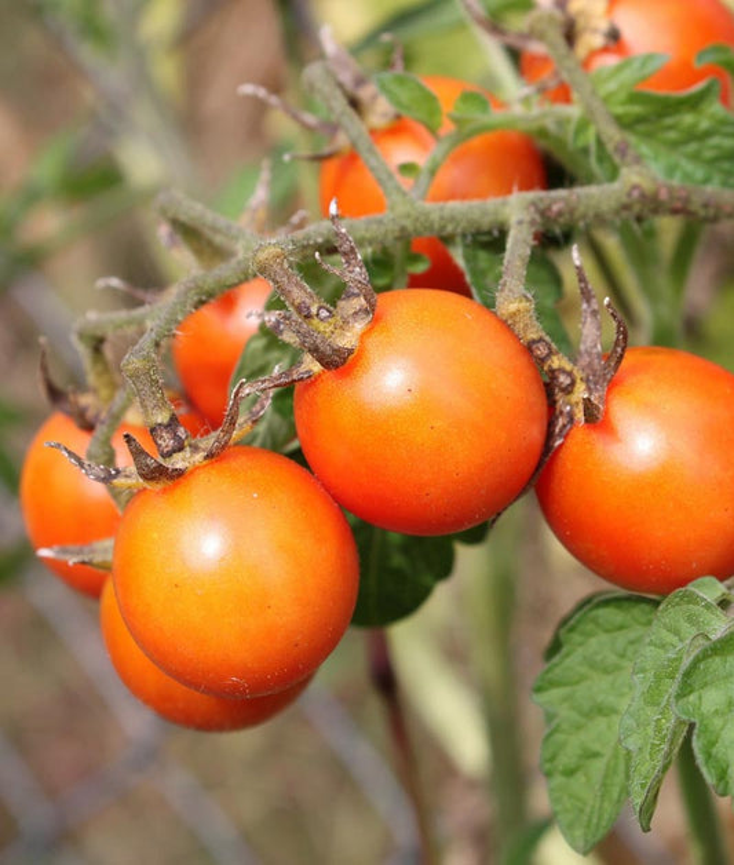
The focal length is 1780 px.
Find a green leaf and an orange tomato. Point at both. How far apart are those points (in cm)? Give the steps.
Green leaf: at (591, 712), depth ≈ 23.4 cm
Orange tomato: at (176, 693), depth ≈ 23.6 cm
Offset in the image plane ≈ 5.5 cm
Depth offset = 23.6 − 23.4 = 0.2 cm
Total distance = √(offset in the image plane² + depth offset²) = √(5.5² + 0.2²) = 5.5 cm
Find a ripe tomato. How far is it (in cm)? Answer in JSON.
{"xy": [424, 418], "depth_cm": 21.3}
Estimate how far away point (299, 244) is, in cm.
22.5
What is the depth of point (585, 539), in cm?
22.6
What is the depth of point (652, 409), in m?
0.222
